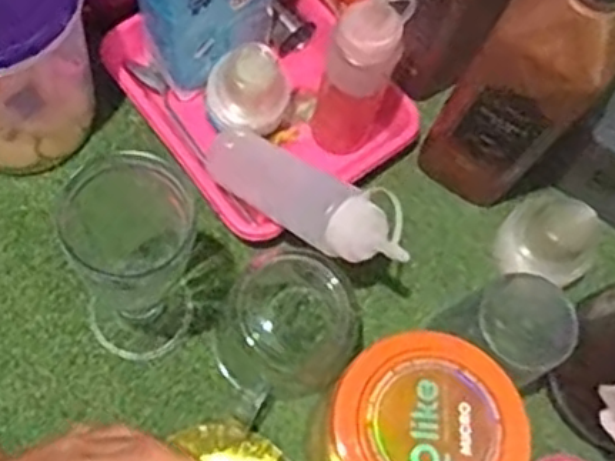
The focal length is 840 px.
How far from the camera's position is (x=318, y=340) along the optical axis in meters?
0.626

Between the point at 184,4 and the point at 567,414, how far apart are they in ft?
1.333

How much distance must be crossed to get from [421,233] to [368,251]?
4.77 inches

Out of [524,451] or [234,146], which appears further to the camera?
[234,146]

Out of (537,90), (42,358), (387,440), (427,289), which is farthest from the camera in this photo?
(427,289)

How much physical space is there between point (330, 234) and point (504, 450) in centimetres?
16.8

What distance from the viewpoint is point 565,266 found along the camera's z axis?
0.646 m

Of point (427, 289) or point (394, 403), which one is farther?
point (427, 289)

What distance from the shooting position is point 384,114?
689mm

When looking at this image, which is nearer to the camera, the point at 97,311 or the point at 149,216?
the point at 149,216

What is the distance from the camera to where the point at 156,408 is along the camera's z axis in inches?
23.79

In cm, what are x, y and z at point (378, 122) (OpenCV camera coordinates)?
(5.7, -8.9, 69.1)

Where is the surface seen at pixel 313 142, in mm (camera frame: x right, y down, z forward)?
(4, -74, 695)

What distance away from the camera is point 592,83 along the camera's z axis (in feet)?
1.660

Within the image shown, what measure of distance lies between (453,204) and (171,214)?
0.277 meters

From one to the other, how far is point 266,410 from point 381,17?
0.951 ft

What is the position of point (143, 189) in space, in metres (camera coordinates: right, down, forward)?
(-0.098, -0.025, 0.489)

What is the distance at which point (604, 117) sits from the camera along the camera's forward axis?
2.058ft

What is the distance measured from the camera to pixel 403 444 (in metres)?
0.475

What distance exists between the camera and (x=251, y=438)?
1.973ft

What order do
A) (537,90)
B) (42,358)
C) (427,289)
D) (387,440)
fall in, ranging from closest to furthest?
1. (387,440)
2. (537,90)
3. (42,358)
4. (427,289)

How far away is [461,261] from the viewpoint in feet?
2.208

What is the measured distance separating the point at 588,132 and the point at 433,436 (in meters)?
0.278
